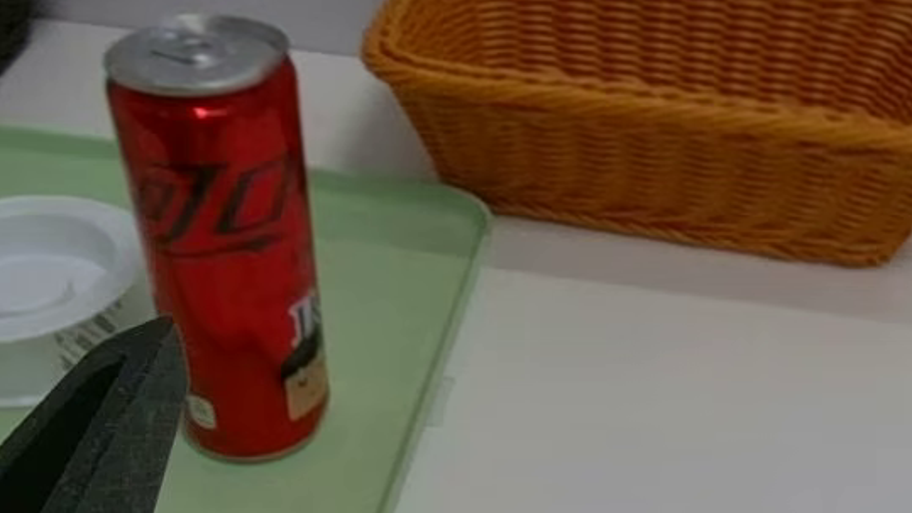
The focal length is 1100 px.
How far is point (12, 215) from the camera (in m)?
0.469
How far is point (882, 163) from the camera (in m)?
0.465
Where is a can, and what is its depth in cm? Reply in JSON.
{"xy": [200, 71], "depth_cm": 31.9}
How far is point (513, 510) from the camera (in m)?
0.398
